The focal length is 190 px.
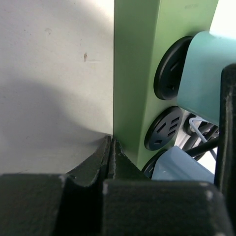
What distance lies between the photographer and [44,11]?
0.08 m

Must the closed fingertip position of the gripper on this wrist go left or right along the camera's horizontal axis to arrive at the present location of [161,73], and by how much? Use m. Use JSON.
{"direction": "right", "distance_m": 0.028}

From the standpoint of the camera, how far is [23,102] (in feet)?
0.30

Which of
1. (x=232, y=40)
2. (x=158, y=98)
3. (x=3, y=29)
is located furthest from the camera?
(x=158, y=98)

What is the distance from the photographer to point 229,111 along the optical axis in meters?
0.08

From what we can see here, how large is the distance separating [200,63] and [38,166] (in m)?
0.11

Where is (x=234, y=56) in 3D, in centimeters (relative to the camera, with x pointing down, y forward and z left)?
(-2.9, 8.9, -5.5)

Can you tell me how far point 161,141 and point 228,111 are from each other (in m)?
0.07

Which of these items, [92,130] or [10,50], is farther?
[92,130]

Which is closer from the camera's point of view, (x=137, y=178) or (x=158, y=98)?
(x=137, y=178)

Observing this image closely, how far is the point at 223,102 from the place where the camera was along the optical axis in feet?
0.27

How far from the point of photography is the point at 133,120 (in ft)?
0.42

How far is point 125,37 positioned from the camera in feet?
0.33

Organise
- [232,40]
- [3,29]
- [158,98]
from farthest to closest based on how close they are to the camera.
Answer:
[158,98], [232,40], [3,29]

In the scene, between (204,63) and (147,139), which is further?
(147,139)

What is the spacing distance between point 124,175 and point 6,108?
2.43 inches

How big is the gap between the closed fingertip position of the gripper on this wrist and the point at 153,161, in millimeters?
40

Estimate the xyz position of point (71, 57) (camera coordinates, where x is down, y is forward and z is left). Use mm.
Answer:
(-30, 96, 23)

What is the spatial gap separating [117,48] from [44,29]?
0.04 m

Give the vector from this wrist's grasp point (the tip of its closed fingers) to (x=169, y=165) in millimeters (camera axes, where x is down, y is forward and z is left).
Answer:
(21, 10, -48)

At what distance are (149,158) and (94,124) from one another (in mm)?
57

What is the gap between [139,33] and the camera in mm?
94

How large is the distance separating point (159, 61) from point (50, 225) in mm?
91

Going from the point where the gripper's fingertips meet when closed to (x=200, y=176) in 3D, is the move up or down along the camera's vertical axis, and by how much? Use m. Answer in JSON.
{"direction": "down", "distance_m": 0.026}

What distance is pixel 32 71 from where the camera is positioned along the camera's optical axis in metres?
0.09

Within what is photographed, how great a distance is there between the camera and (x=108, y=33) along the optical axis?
0.331ft

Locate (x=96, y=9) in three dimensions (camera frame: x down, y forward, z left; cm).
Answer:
(-5.1, 9.0, 1.0)
